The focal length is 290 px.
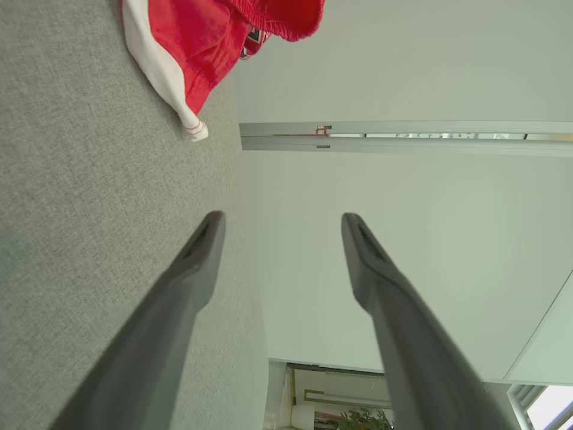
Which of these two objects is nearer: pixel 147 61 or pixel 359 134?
pixel 147 61

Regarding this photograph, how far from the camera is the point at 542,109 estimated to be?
620 mm

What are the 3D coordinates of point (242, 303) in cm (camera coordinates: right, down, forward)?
(-6.3, 12.7, 42.2)

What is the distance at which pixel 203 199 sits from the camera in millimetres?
274

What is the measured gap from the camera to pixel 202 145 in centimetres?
26.5

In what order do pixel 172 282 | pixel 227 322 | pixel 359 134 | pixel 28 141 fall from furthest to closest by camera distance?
pixel 359 134, pixel 227 322, pixel 28 141, pixel 172 282

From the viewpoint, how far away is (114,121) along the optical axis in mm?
159

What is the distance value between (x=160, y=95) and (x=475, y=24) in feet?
2.166

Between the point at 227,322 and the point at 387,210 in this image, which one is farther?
the point at 387,210

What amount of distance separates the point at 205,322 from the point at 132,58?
0.239 metres

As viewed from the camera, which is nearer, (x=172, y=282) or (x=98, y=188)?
(x=172, y=282)

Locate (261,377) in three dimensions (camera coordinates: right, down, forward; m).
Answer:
(-0.052, 0.336, 0.608)

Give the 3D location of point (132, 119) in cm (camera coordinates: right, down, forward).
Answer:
(-9.5, -5.9, 17.2)

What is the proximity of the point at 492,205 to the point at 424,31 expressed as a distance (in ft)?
1.544

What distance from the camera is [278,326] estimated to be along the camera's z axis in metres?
1.138

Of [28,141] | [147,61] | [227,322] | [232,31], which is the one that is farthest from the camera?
[227,322]

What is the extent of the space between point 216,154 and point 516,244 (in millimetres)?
855

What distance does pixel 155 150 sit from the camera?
196 millimetres

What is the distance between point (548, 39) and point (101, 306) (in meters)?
0.836

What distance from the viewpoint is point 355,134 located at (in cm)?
71.0

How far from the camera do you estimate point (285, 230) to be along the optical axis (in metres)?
0.888

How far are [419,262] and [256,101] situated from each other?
66.1 centimetres

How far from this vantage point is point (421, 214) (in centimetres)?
80.5
